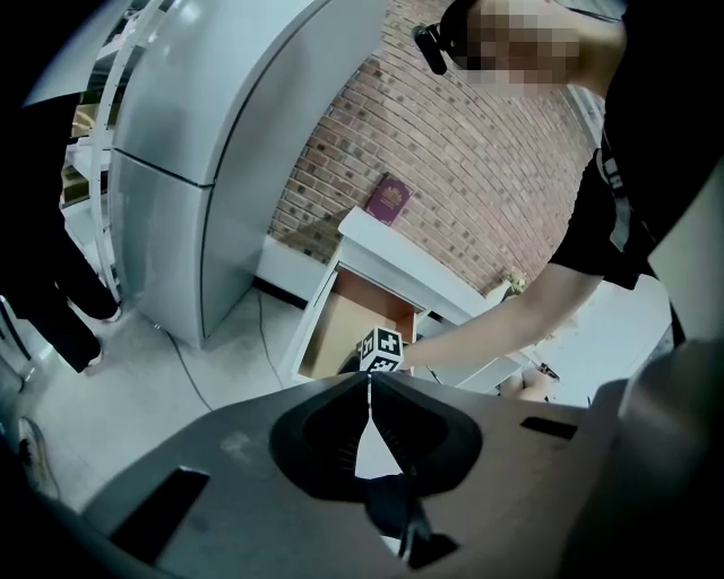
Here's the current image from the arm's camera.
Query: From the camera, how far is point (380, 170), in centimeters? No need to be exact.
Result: Approximately 73 cm
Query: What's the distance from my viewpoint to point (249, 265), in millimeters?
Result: Approximately 777 mm
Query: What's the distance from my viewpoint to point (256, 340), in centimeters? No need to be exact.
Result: Approximately 76 cm
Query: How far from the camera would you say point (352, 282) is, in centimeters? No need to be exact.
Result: Approximately 49 cm
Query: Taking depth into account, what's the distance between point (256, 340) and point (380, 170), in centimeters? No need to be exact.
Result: Approximately 104 cm
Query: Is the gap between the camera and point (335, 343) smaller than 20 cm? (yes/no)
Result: No
